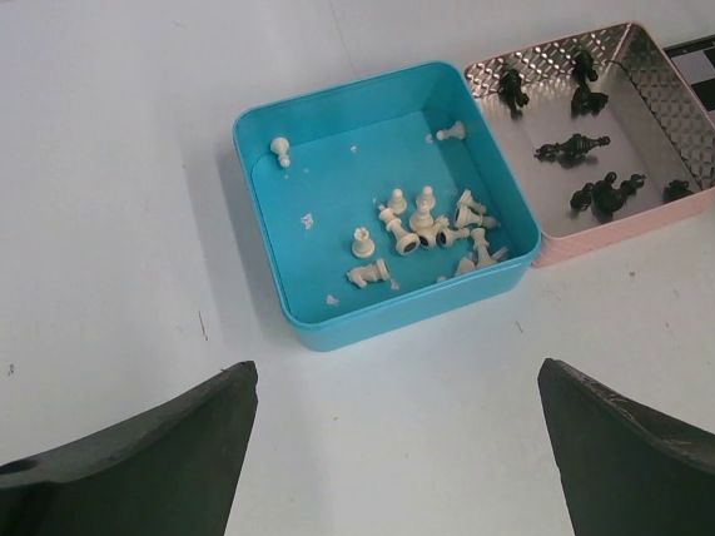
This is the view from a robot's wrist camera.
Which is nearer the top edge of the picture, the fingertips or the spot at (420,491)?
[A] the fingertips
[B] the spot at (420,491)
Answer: A
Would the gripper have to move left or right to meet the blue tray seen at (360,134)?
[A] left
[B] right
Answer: A
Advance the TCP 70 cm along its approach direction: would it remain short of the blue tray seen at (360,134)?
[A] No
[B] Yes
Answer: A
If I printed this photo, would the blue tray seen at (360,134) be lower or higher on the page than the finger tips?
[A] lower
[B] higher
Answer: B
